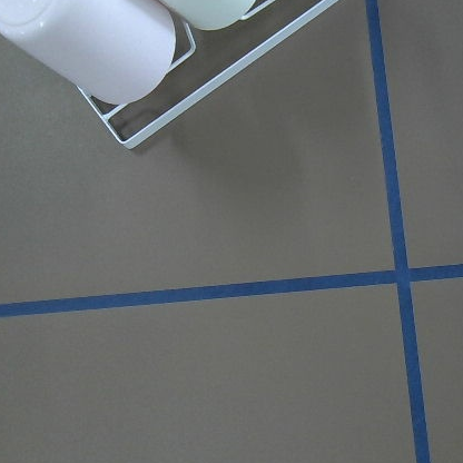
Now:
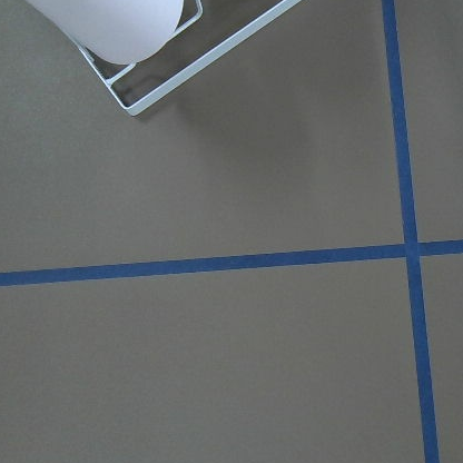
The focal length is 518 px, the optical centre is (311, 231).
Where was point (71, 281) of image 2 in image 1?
[71, 311]
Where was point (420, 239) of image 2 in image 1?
[410, 265]
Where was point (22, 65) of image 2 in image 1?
[22, 101]
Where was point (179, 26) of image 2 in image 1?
[174, 62]
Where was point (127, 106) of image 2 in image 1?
[123, 140]
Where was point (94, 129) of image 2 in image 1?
[91, 163]
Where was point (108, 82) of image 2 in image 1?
[105, 118]
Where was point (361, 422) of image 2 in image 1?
[355, 446]
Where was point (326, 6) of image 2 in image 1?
[315, 39]
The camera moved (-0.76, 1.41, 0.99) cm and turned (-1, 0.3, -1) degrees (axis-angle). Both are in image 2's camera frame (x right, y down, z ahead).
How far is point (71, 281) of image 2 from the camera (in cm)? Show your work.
In image 1: (71, 311)
Lens distortion: small
With the camera's turn undone = (71, 311) rotated by (1, -0.3, 1) degrees = (67, 298)
Shift in y = 298 - 281 = 17 px
Pixels from centre = 298 - 231 = 67 px
Depth = (focal length * move down - pixels from centre * move ahead) / shift = (518 * 1.41 - 67 * 0.99) / 17 = (730.38 - 66.33) / 17 = 664.05 / 17 = 39.1 cm
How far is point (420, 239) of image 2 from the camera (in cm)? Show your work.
In image 1: (410, 265)
Lens distortion: small
With the camera's turn undone = (410, 265) rotated by (1, -0.3, 1) degrees = (407, 258)
Shift in y = 258 - 239 = 19 px
Pixels from centre = 258 - 231 = 27 px
Depth = (focal length * move down - pixels from centre * move ahead) / shift = (518 * 1.41 - 27 * 0.99) / 19 = (730.38 - 26.73) / 19 = 703.65 / 19 = 37.0 cm
